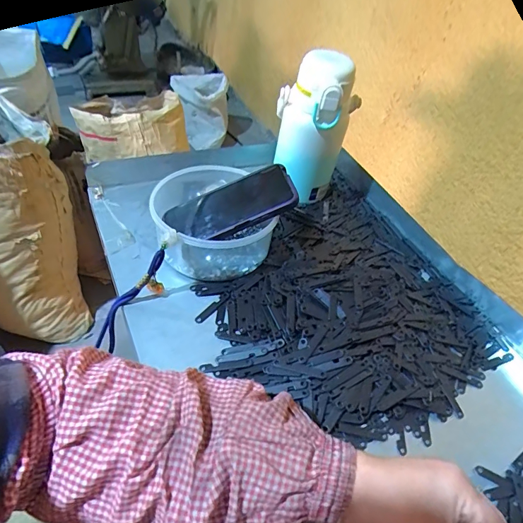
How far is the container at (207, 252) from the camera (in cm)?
49.2
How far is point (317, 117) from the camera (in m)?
0.52
